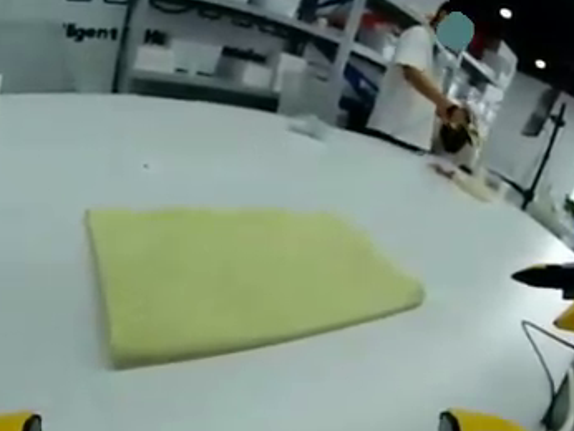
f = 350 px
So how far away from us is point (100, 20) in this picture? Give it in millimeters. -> Its depth is about 2007 millimeters.
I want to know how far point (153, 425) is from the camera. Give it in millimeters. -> About 183 millimeters from the camera.
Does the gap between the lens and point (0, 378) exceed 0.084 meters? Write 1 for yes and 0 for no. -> 1
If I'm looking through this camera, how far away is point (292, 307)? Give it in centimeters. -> 33.2 centimeters from the camera.
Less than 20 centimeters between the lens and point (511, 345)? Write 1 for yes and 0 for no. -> 0
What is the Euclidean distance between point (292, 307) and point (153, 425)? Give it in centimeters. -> Straight line: 17.9 centimeters.
